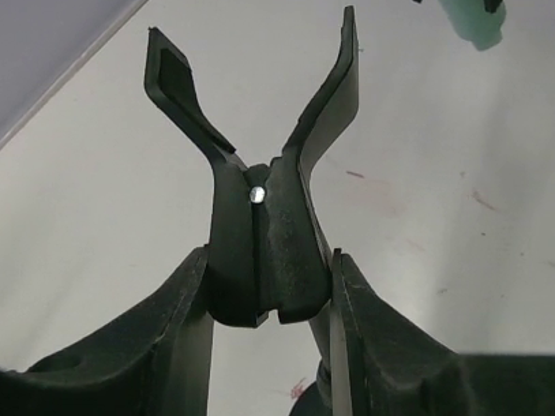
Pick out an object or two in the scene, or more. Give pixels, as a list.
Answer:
- black clip (329, 104)

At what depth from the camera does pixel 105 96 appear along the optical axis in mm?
679

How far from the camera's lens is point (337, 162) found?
53.5cm

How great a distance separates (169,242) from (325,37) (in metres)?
0.324

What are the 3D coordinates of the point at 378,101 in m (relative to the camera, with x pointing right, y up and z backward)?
(0.110, 0.116, -0.574)

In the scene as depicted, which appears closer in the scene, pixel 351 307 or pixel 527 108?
pixel 351 307

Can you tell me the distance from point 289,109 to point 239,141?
67 millimetres

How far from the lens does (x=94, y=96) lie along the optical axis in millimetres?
684

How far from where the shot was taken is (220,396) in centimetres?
42.2

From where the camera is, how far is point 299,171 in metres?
0.136

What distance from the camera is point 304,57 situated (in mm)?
642

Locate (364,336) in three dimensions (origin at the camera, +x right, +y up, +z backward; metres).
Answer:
(0.014, -0.021, -0.088)

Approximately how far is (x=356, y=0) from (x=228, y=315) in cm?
65.1

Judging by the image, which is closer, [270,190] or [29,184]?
[270,190]

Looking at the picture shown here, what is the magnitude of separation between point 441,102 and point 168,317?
0.511m

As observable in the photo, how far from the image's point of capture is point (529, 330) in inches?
15.71

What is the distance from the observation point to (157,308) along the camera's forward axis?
0.103m
